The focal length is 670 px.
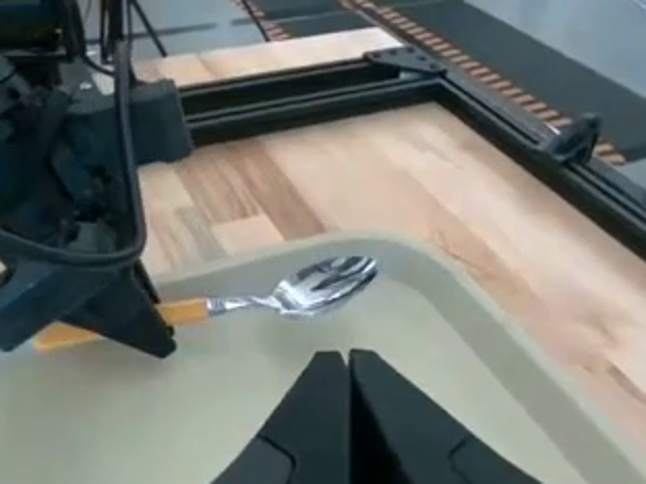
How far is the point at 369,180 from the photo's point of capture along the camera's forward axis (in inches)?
20.98

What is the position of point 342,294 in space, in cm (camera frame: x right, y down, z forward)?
(1.1, 3.1, 39.7)

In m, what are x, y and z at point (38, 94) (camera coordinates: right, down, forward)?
(-0.116, -0.060, 0.268)

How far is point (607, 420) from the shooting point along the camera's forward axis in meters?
0.340

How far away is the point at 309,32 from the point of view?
9.633 ft

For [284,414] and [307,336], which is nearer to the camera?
[284,414]

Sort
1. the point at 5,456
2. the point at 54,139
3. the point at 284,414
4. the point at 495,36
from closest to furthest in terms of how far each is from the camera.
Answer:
1. the point at 284,414
2. the point at 54,139
3. the point at 5,456
4. the point at 495,36

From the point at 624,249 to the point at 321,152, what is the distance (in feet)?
0.781

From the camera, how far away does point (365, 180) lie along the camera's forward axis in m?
0.532

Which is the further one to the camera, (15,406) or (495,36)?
(495,36)

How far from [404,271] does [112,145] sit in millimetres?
221

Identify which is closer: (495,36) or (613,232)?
(613,232)

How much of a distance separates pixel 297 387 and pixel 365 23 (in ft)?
10.322

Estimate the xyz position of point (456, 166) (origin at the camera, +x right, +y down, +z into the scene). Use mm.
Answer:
(107, -61, 560)

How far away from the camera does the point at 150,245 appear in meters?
0.448

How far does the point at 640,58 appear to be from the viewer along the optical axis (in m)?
3.002

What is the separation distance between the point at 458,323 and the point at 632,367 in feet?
0.332

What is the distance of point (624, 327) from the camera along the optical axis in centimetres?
42.4

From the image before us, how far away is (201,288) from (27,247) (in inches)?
7.15

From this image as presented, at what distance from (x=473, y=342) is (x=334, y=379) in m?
0.318

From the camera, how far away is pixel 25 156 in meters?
0.262

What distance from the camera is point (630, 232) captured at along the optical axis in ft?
1.613

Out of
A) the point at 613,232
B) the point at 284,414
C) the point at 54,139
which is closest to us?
the point at 284,414
